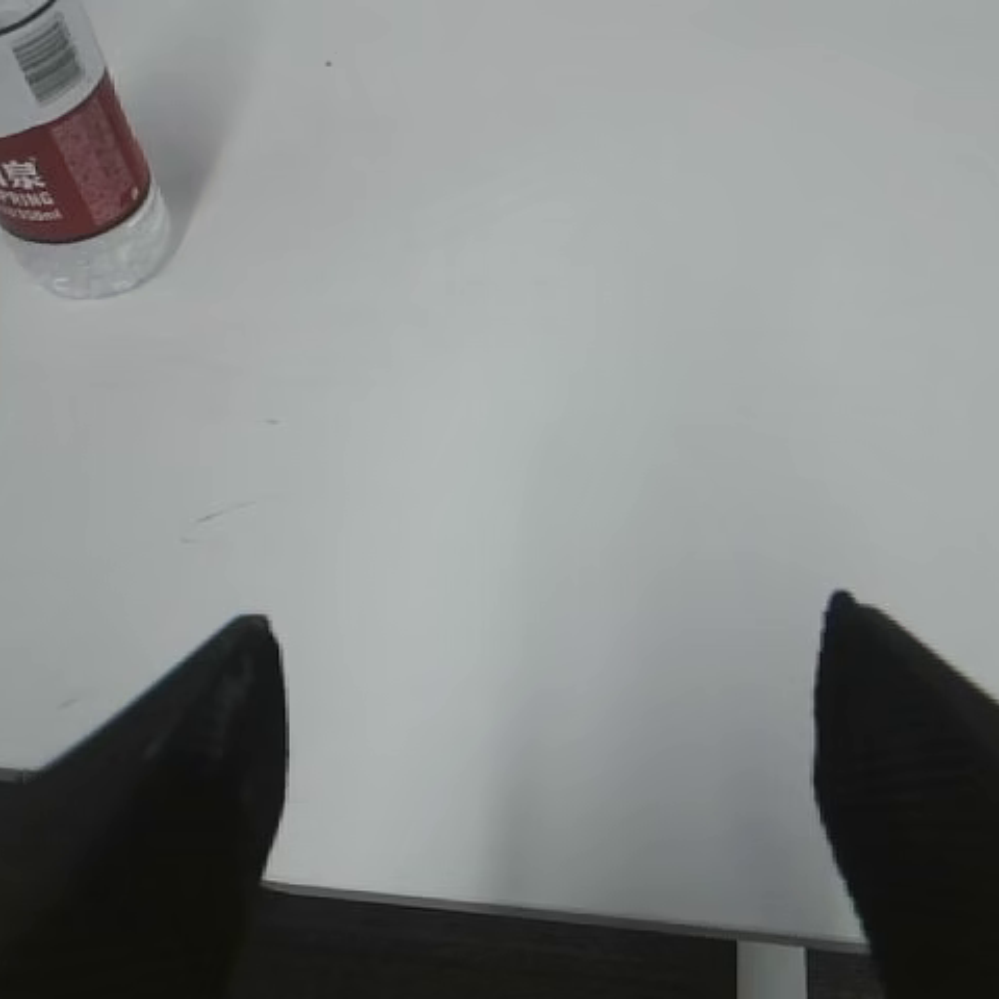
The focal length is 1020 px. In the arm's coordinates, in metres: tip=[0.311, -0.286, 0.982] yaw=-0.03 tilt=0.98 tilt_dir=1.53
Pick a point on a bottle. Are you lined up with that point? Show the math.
Bottle: pixel (46, 144)
Going straight down, the gripper lands at: (529, 940)
Gap right in the picture ≈ -0.168 m
Gap up in the picture ≈ 0.245 m
Picture right, in the arm's axes = (cos(yaw), sin(yaw)) = (cos(-0.03), sin(-0.03)) = (1.000, -0.030)
Picture up, in the arm's axes = (-sin(yaw), cos(yaw)) = (0.030, 1.000)
Move = gap right × picture right + gap up × picture up = -0.168 × (1.000, -0.030) + 0.245 × (0.030, 1.000) = (-0.161, 0.250) m
Goal = tip + move = (0.311, -0.286) + (-0.161, 0.250) = (0.150, -0.036) m
Length of the move = √((-0.161)² + 0.250²) = 0.297 m
Lined up (within 0.02 m)? 0.297 ≥ 0.02, so no
